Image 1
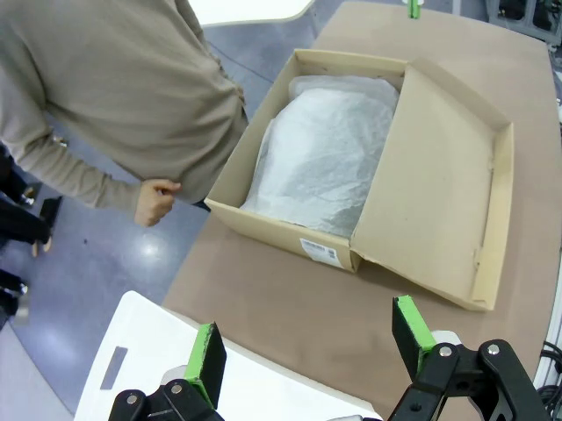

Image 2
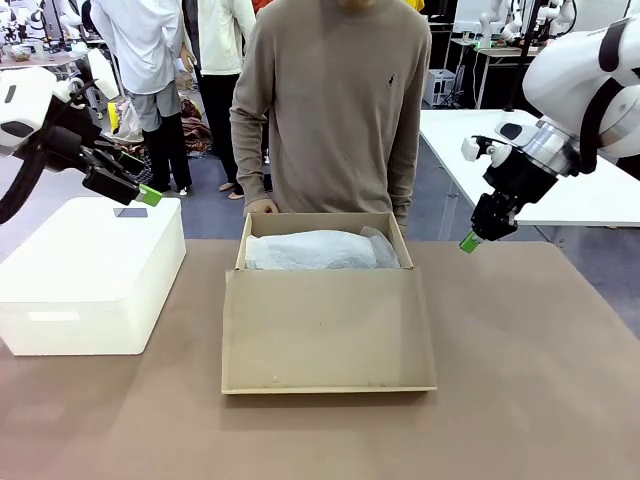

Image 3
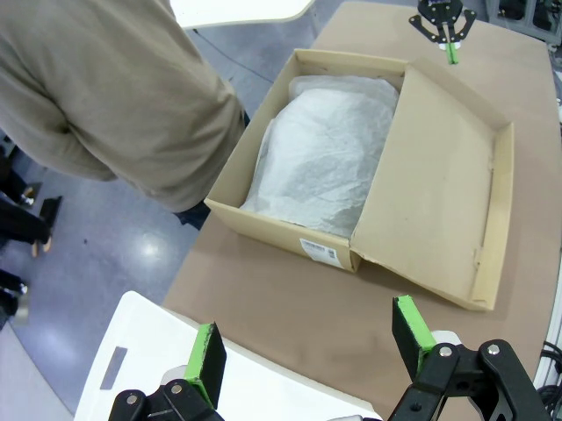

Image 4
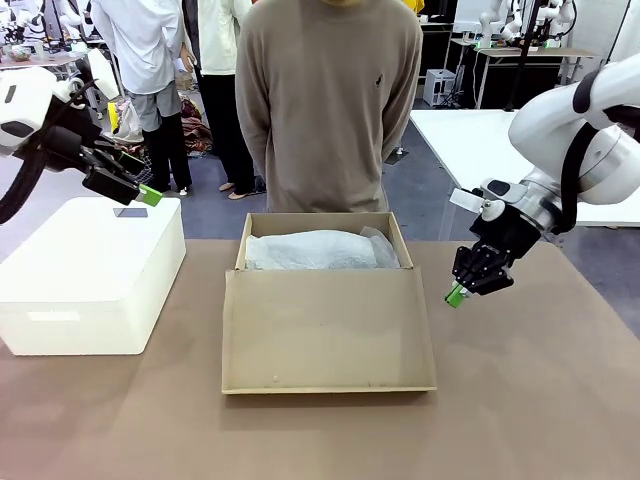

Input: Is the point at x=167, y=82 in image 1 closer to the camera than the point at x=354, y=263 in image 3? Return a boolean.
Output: false
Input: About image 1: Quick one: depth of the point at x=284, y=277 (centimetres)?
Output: 48.4 cm
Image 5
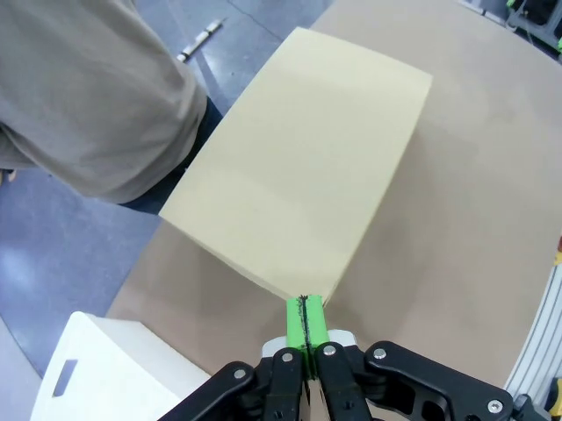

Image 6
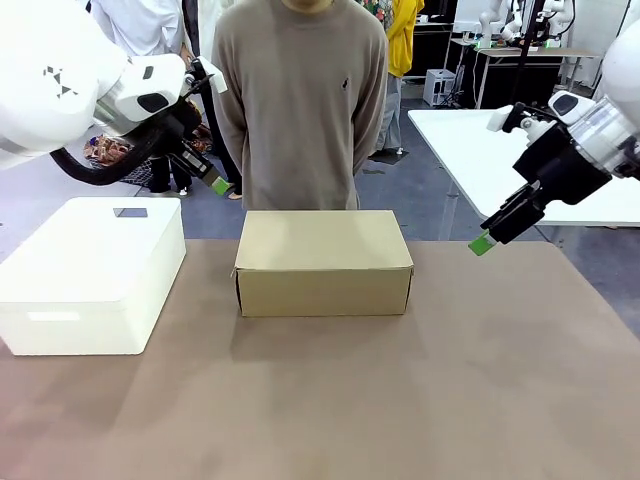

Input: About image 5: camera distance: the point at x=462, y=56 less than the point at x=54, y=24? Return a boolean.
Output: false
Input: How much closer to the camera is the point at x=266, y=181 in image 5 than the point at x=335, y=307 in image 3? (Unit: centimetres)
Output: 9.0 cm
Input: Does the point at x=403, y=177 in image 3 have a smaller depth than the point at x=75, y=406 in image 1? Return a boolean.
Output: true
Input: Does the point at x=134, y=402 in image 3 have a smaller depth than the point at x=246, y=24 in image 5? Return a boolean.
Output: true
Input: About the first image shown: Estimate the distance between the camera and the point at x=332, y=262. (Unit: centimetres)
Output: 45.0 cm
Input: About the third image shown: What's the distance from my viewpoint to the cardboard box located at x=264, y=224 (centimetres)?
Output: 41.8 cm
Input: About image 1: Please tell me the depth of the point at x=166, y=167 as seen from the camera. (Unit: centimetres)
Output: 63.0 cm
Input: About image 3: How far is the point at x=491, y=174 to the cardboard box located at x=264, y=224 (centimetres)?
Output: 39.1 cm
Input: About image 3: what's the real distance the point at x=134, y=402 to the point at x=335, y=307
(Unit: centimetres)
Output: 39.3 cm
